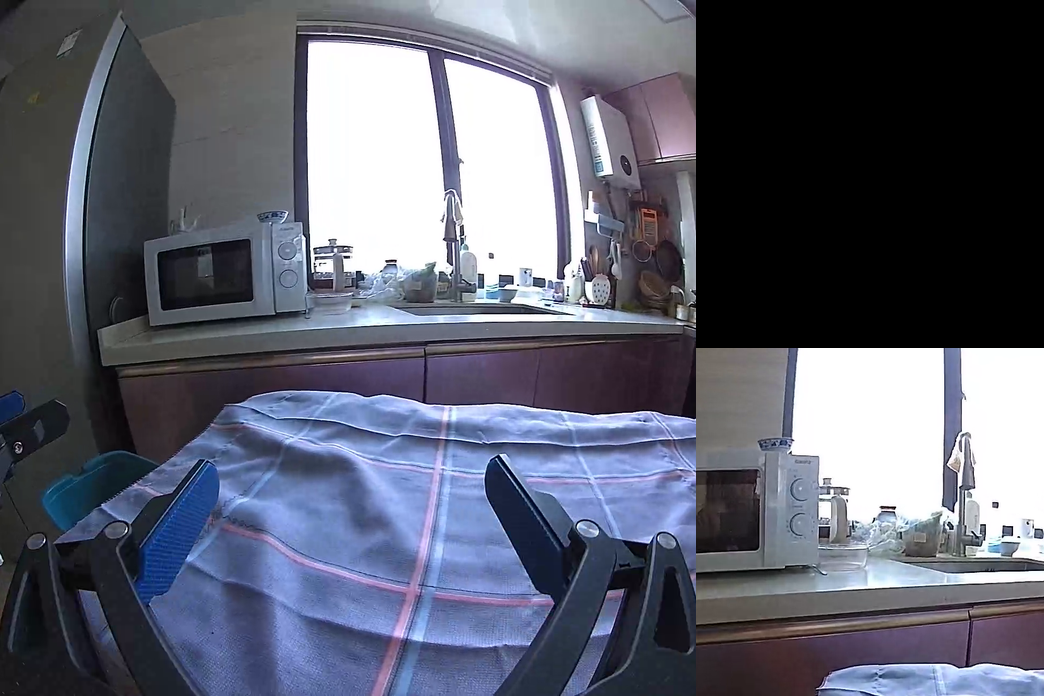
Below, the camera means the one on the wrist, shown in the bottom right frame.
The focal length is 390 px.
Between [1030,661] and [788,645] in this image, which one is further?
[1030,661]

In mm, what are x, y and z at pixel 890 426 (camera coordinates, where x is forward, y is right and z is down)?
(1473, 74, -373)

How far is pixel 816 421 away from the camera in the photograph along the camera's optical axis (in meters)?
1.359

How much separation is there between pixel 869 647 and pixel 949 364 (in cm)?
134.1

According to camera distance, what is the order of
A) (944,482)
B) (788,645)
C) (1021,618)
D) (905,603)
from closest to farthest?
(788,645), (905,603), (1021,618), (944,482)

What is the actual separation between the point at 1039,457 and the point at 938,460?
652mm

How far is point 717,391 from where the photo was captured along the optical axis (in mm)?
1087

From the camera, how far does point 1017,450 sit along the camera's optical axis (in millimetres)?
1778

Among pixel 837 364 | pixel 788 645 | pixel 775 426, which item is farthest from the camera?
pixel 837 364

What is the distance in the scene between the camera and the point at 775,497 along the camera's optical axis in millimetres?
766

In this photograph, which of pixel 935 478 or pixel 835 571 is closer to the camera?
pixel 835 571

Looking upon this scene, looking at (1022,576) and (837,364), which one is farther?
(837,364)

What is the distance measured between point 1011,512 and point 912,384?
0.658m

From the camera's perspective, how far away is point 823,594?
0.626 metres

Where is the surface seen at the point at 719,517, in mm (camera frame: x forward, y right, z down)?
(744, -300, -19)

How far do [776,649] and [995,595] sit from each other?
0.463 m

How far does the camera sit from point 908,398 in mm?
1507

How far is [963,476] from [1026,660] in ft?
1.839

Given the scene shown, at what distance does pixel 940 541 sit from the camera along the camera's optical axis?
131.0 centimetres

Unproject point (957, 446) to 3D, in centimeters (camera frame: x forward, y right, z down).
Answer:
(123.0, 27.8, -25.1)

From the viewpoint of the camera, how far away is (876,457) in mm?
1450

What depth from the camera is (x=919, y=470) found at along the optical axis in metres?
1.523

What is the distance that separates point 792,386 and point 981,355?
918 mm
